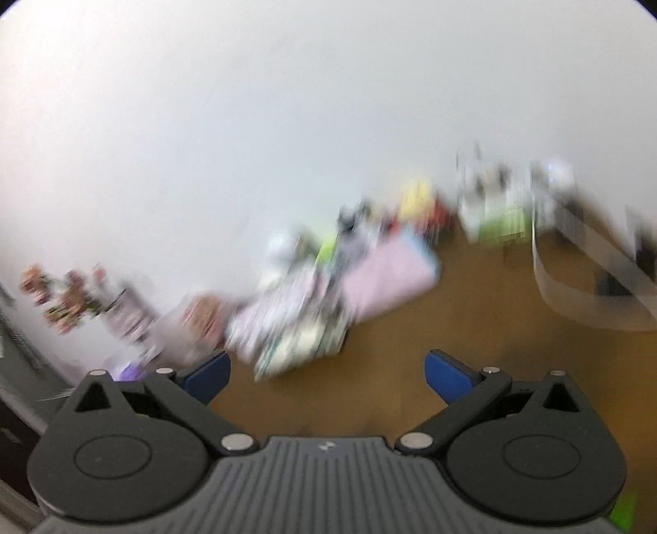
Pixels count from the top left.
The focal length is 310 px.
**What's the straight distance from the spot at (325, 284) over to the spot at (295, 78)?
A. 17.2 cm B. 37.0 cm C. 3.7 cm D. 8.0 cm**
B

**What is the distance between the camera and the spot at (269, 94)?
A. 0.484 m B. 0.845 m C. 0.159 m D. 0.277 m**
A

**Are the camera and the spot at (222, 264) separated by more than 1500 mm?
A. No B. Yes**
A

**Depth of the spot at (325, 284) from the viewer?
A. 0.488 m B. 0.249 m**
A

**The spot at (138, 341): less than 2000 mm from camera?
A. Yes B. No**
A

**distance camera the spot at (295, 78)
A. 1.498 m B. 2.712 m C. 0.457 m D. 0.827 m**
C

